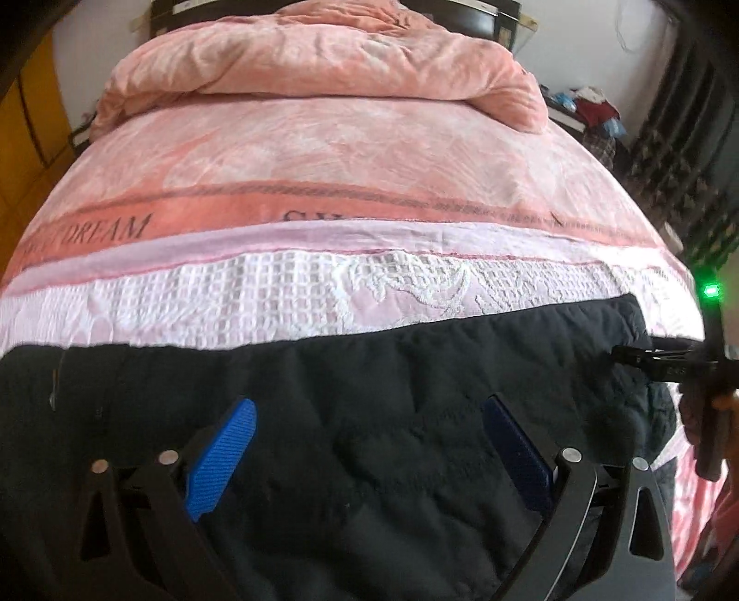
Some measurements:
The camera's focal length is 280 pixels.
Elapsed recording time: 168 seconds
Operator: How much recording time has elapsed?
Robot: 168 seconds
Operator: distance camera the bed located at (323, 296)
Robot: Roughly 222 millimeters
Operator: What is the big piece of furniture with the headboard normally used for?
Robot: It is used for sleeping or resting on.
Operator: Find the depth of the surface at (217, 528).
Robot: Roughly 115 millimeters
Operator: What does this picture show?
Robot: A dark garment lies across the end of a bed with pink bedding, with gripper jaws in the foreground and another handheld device at the right.
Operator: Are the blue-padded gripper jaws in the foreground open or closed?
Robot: Open
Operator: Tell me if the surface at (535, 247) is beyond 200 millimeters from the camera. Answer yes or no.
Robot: Yes
